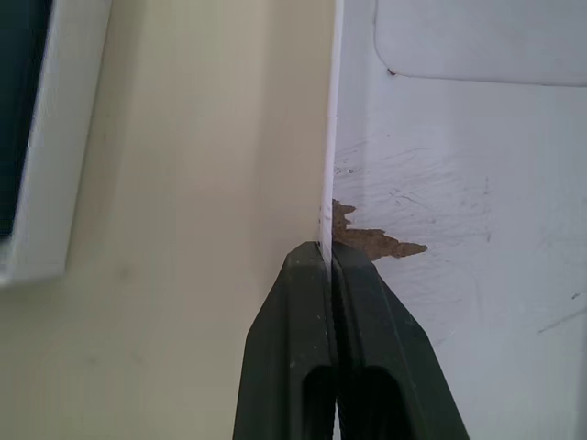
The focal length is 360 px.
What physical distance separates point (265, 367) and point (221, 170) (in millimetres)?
62

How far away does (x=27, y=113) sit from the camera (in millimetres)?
83

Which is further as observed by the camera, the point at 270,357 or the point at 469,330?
the point at 469,330

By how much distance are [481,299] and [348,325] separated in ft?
0.205

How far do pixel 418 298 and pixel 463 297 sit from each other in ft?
0.044

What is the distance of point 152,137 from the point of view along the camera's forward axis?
106 millimetres

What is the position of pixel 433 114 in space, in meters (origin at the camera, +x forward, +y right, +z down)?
(0.111, 0.045, -0.033)

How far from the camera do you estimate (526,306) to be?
10.6cm

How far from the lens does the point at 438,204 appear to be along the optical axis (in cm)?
10.6

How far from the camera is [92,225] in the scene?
104 mm

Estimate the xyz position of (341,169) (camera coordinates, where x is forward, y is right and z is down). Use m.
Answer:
(0.107, 0.016, -0.015)

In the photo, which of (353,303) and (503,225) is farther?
(503,225)

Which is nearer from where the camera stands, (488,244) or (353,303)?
(353,303)

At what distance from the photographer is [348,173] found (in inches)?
4.21

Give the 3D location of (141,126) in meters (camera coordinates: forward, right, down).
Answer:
(0.107, -0.044, -0.028)

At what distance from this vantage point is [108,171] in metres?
0.105

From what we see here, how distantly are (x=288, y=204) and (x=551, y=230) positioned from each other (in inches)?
3.22

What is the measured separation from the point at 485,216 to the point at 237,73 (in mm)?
87

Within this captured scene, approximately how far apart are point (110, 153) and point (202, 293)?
49 mm

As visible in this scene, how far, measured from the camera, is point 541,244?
11.0 centimetres

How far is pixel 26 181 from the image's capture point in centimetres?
8.3
